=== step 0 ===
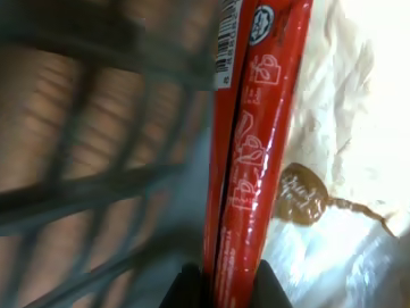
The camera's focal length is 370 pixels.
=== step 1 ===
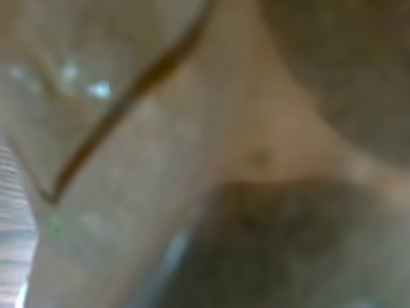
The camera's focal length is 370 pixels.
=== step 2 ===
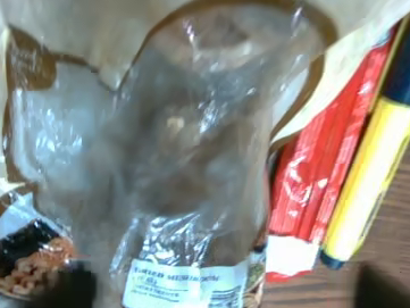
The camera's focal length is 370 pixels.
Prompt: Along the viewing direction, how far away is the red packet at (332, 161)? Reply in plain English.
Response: The red packet at (332, 161) sits about 149 millimeters away.

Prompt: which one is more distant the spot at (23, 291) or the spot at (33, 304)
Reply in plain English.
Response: It would be the spot at (23, 291).

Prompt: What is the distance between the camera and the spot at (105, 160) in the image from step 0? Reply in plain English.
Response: The depth is 92 millimeters.

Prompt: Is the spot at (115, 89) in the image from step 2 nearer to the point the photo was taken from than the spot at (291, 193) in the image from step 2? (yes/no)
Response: Yes

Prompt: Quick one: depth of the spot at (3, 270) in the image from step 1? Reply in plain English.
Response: It's 162 millimeters away.

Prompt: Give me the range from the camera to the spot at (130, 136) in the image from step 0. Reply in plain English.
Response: That's 98 millimeters.

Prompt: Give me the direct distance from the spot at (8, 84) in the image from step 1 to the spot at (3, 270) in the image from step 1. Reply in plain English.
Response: Just about 98 millimeters.

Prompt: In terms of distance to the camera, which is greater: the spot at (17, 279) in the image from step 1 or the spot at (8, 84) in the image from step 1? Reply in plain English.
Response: The spot at (17, 279) in the image from step 1.

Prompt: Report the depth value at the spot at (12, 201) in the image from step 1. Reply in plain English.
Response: Approximately 139 millimeters.

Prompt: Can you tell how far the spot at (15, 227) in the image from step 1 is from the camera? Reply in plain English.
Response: Its depth is about 147 millimeters.

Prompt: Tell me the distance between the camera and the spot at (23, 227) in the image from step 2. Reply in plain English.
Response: I'd estimate 144 millimeters.

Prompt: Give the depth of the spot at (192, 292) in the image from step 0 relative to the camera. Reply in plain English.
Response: 71 millimeters, roughly.

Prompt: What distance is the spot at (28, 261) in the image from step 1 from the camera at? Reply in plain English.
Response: 160 millimeters.

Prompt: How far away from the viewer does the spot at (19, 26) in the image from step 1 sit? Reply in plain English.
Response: Approximately 92 millimeters.

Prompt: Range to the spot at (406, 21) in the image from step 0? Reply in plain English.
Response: About 106 millimeters from the camera.

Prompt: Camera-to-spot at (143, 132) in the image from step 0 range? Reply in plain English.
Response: Roughly 102 millimeters.

